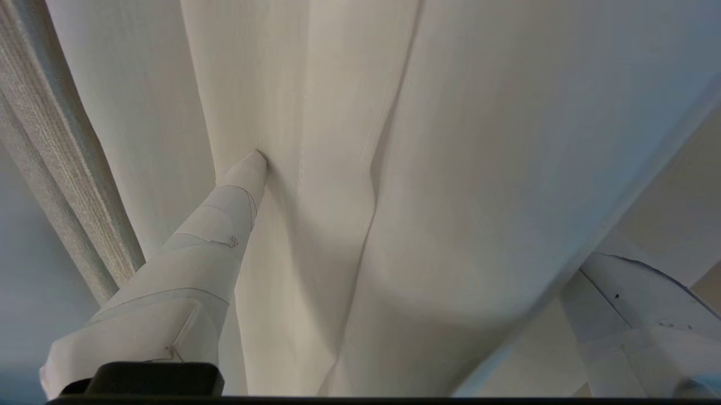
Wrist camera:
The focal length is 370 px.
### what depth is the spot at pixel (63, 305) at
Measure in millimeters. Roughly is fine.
701mm

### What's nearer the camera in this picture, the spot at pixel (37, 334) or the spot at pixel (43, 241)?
The spot at pixel (43, 241)

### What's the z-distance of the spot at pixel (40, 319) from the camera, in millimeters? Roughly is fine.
702mm

